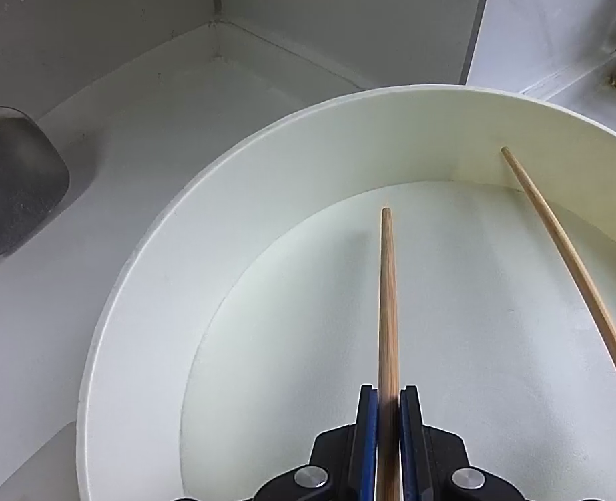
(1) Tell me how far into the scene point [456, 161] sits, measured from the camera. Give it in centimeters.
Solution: 20.6
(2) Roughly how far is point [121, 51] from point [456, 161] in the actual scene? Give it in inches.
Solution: 11.8
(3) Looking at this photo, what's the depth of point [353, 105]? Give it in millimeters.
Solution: 175
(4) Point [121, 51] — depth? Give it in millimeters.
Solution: 309
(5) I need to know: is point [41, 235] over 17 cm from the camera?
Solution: Yes.
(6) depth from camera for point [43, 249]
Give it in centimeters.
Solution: 25.5
